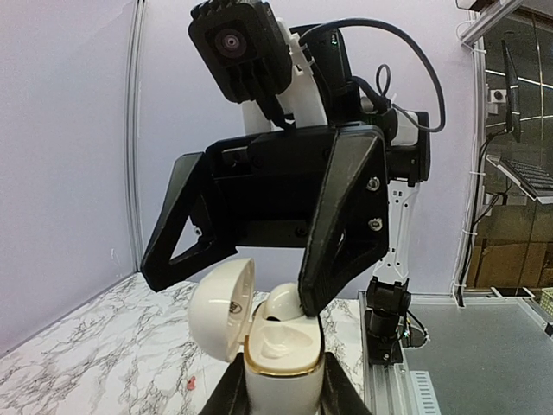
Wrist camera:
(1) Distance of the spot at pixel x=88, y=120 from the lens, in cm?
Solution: 66.5 cm.
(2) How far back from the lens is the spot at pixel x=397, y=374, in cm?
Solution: 45.1 cm.
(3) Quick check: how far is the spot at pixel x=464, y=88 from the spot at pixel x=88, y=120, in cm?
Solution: 102.4 cm.
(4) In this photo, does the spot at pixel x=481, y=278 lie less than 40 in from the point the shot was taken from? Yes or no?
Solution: No.
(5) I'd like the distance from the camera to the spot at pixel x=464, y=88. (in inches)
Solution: 24.3 in.
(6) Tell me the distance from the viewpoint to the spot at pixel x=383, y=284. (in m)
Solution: 0.518 m.
